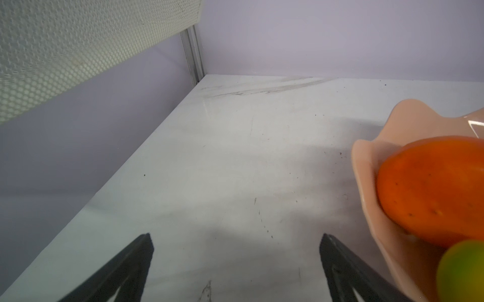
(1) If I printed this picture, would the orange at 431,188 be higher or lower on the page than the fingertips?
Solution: higher
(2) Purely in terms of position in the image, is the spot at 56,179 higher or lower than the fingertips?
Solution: higher
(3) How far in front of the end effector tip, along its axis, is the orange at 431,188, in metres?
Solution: 0.024
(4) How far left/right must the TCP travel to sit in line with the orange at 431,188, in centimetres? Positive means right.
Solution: 12.6
